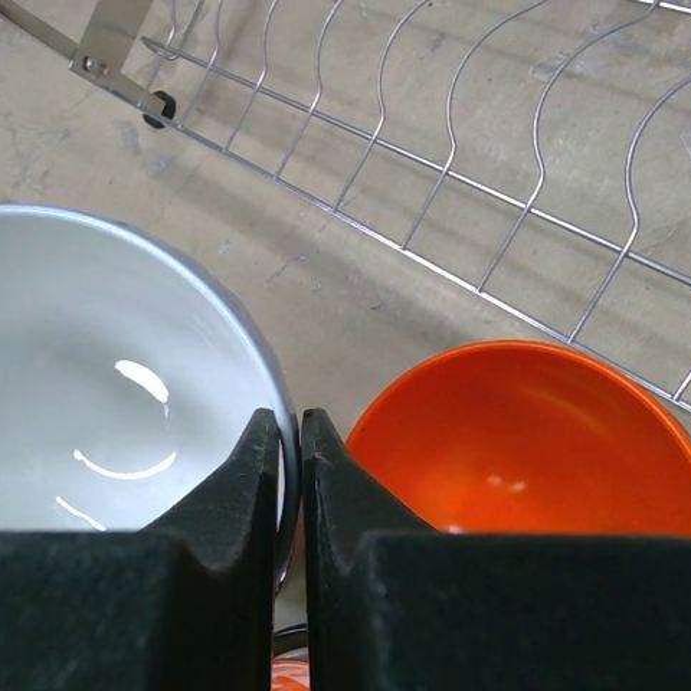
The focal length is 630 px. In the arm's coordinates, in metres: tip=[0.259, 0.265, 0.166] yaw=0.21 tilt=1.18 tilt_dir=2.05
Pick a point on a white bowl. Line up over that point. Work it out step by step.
White bowl: pixel (9, 375)
Where the gripper would land: (409, 437)
Gap right in the picture ≈ -0.074 m
Gap up in the picture ≈ 0.014 m
Picture right, in the arm's axes = (cos(yaw), sin(yaw)) = (cos(0.21), sin(0.21)) = (0.978, 0.208)
Picture up, in the arm's axes = (-sin(yaw), cos(yaw)) = (-0.208, 0.978)
Move = gap right × picture right + gap up × picture up = -0.074 × (0.978, 0.208) + 0.014 × (-0.208, 0.978) = (-0.075, -0.002) m
Goal = tip + move = (0.259, 0.265) + (-0.075, -0.002) = (0.184, 0.263) m
Distance to move = √((-0.075)² + (-0.002)²) = 0.075 m
Lined up before the move (within 0.02 m)? 0.075 ≥ 0.02, so no
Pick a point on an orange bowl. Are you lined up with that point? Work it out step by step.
Orange bowl: pixel (540, 448)
Where the gripper would land: (409, 437)
Gap right in the picture ≈ 0.039 m
Gap up in the picture ≈ -0.005 m
Picture right, in the arm's axes = (cos(yaw), sin(yaw)) = (cos(0.21), sin(0.21)) = (0.978, 0.208)
Picture up, in the arm's axes = (-sin(yaw), cos(yaw)) = (-0.208, 0.978)
Move = gap right × picture right + gap up × picture up = 0.039 × (0.978, 0.208) + (-0.005) × (-0.208, 0.978) = (0.039, 0.003) m
Goal = tip + move = (0.259, 0.265) + (0.039, 0.003) = (0.298, 0.268) m
Distance to move = √(0.039² + 0.003²) = 0.039 m
Lined up (within 0.02 m)? 0.039 ≥ 0.02, so no
